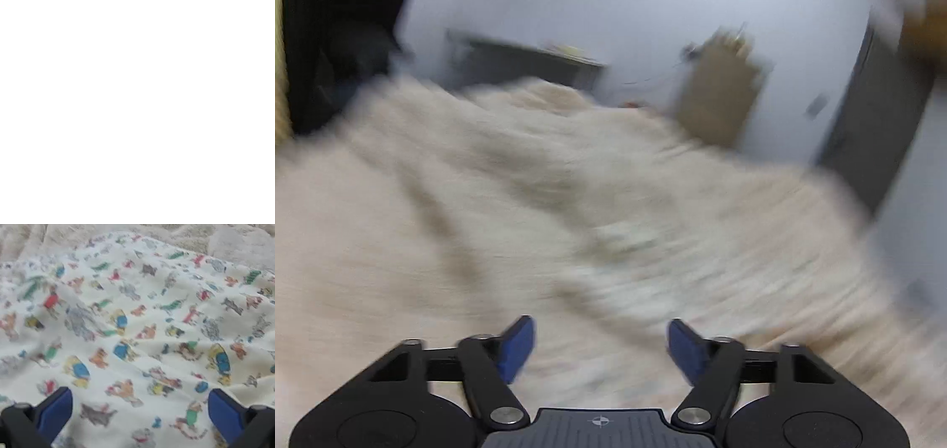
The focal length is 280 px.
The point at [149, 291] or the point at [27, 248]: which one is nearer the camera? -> The point at [149, 291].
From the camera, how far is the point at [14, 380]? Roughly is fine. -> 167 mm.
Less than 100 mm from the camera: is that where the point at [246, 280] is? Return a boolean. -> False
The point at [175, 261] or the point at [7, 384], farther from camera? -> The point at [175, 261].
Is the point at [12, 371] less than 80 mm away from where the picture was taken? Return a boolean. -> False
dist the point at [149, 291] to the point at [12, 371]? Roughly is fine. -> 168 mm.
